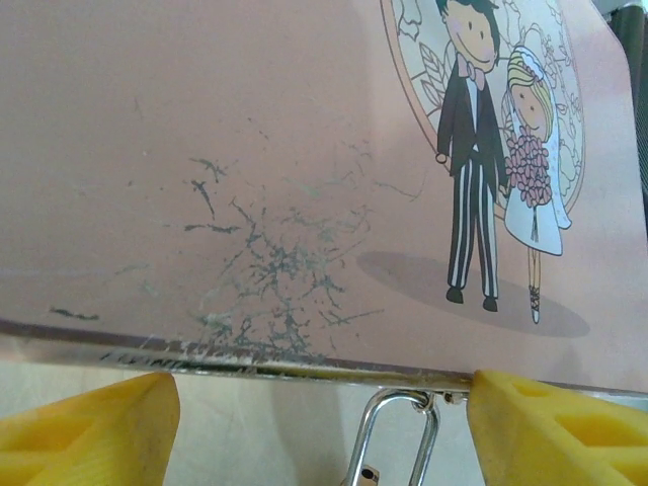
How far are the spot at pixel 48,282 and the spot at pixel 228,384 from each other? (Unit: cm) They're about 10.5 cm apart.
how far the spot at pixel 349,463 from the spot at pixel 606,409
(Unit: cm) It comes to 12.2 cm.
What's the spatial distance between the spot at pixel 522,448 and the spot at pixel 322,352? (Unit: cm) roughly 3.9 cm
Compute the depth of the spot at pixel 349,463 in camera coordinates. (Unit: cm) It's 16.8 cm away.
Is the spot at pixel 228,384 nearer to the point the photo was taken from than the spot at pixel 322,352? no
